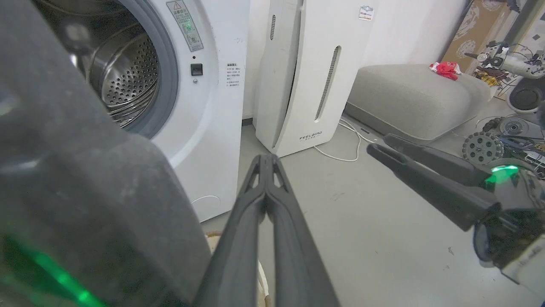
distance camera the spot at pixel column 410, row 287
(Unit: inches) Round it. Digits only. 23
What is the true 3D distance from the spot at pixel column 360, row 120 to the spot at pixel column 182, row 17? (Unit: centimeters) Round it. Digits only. 109
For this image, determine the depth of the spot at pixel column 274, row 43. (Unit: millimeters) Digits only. 818
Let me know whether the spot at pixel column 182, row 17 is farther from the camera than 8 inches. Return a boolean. true
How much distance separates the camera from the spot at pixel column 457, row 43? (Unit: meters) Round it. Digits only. 1.59
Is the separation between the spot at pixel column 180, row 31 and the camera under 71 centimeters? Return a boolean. true
